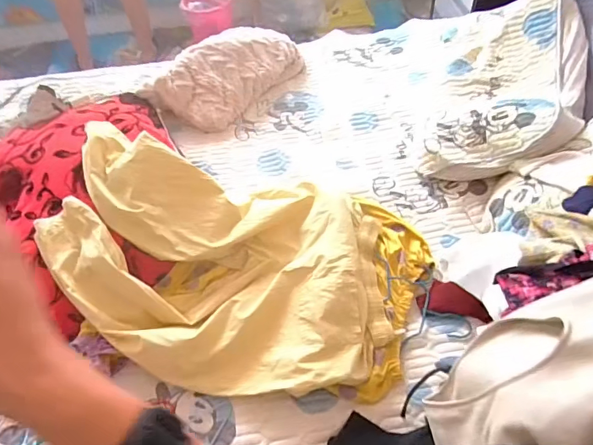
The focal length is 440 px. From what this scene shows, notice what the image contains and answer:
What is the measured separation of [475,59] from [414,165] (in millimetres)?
382

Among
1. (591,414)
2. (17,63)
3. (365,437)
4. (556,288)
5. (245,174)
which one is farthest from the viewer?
(17,63)

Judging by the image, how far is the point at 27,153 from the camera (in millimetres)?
979

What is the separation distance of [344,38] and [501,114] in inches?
24.76

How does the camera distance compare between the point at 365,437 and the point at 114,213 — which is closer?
the point at 365,437

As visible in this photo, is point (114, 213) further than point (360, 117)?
No

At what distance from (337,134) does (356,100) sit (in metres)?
0.15

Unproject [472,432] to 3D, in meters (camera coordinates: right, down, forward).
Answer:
(0.213, 0.254, 0.530)

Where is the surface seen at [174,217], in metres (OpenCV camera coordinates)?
(-0.248, -0.011, 0.893)

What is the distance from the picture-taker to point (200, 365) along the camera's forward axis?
784 millimetres

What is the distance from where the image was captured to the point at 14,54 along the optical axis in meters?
2.21

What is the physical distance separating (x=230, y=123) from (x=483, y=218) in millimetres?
708

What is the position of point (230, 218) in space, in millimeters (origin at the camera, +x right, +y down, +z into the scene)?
(-138, -8, 918)

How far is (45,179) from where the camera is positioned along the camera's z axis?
92.8 centimetres

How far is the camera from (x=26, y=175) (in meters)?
0.95

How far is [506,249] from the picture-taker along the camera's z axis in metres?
0.88

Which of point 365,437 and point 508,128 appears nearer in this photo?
point 365,437

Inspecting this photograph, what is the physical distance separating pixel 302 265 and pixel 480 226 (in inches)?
16.94

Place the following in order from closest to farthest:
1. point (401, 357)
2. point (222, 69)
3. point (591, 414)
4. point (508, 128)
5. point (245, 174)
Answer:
point (591, 414) < point (401, 357) < point (508, 128) < point (245, 174) < point (222, 69)

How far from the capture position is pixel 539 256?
0.69 metres

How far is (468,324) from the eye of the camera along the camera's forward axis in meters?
0.83

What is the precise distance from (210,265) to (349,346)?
34.2 cm

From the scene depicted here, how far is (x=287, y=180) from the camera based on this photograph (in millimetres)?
1086
